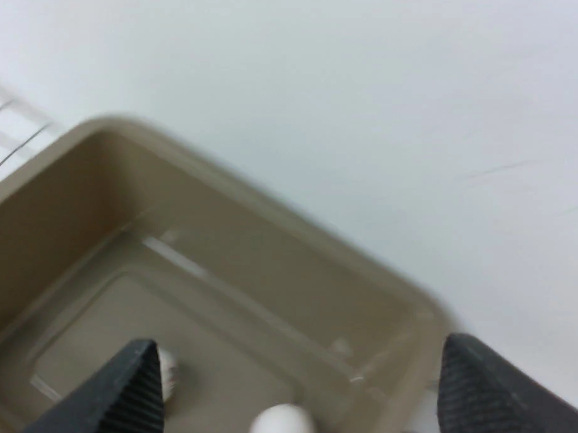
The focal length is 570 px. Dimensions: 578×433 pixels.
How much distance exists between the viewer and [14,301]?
0.392m

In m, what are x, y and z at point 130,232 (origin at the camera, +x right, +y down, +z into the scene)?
(-0.125, 0.013, 0.450)

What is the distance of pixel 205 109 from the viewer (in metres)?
0.391

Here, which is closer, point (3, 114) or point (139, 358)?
point (139, 358)

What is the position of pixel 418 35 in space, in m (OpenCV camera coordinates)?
(0.057, -0.080, 0.255)

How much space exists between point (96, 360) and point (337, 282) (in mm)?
174

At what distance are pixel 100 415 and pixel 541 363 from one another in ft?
1.084

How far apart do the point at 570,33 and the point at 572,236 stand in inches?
4.10

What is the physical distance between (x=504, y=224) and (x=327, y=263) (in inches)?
4.49

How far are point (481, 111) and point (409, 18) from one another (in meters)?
0.053

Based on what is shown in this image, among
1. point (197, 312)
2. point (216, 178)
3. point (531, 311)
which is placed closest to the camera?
point (531, 311)

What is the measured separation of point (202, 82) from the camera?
373 mm

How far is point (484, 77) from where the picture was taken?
25.0 cm

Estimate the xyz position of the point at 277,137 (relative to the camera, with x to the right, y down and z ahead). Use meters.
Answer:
(-0.007, -0.050, 0.364)

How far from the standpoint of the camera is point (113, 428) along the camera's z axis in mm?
89

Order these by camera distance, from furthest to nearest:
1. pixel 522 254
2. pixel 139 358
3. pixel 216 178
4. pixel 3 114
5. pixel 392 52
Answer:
pixel 3 114, pixel 216 178, pixel 522 254, pixel 392 52, pixel 139 358

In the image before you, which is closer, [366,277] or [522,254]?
[522,254]

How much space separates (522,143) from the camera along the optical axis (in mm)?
261

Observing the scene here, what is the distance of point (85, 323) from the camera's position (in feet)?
1.328

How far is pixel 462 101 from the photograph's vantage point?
265mm

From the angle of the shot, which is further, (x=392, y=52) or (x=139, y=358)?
(x=392, y=52)

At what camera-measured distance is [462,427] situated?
4.16 inches

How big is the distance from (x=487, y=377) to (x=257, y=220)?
298 mm
